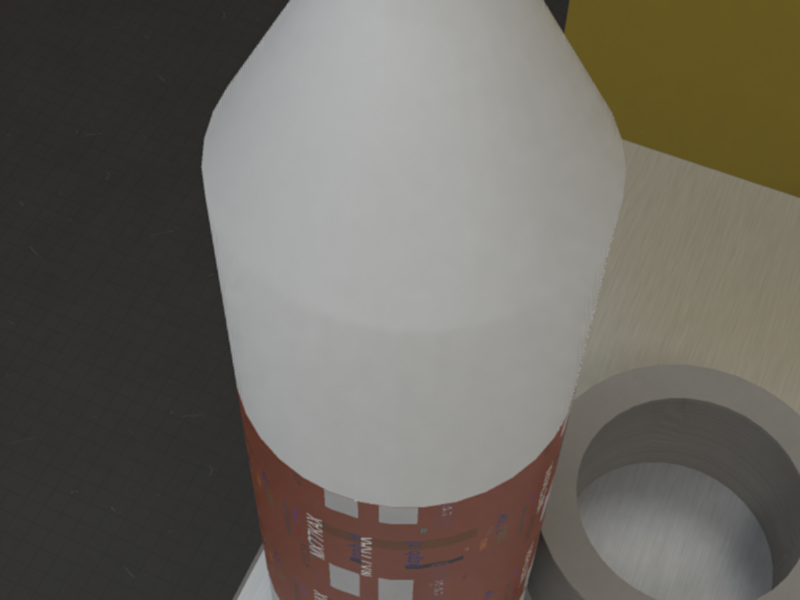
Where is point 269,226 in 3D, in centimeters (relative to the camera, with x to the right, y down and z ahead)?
(-2.5, -1.4, 25.6)

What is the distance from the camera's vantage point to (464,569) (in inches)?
14.09

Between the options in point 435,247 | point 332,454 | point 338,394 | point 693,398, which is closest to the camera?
point 435,247

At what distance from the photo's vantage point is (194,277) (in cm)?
130.8

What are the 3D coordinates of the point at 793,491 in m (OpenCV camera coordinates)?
(0.133, 0.065, 0.452)

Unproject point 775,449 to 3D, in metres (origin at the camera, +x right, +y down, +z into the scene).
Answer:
(0.127, 0.051, 0.455)

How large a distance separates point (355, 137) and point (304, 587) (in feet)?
0.612

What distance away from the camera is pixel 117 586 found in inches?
44.48

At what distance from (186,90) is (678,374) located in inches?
41.85

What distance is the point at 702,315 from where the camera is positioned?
1.763 ft

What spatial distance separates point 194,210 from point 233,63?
0.673 ft

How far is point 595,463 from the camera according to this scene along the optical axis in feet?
1.575

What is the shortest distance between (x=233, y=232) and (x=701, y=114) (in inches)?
21.87

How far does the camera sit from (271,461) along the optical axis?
0.333 metres

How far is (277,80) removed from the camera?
0.248 meters

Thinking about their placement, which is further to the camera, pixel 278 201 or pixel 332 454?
pixel 332 454

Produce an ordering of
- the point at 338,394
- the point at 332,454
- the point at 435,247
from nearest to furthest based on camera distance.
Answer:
1. the point at 435,247
2. the point at 338,394
3. the point at 332,454

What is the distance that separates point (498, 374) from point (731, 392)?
8.26 inches

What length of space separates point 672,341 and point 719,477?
0.062 meters

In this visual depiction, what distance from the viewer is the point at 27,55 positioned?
1.470 meters

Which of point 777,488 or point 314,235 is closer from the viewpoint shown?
point 314,235

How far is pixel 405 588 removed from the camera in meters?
0.361
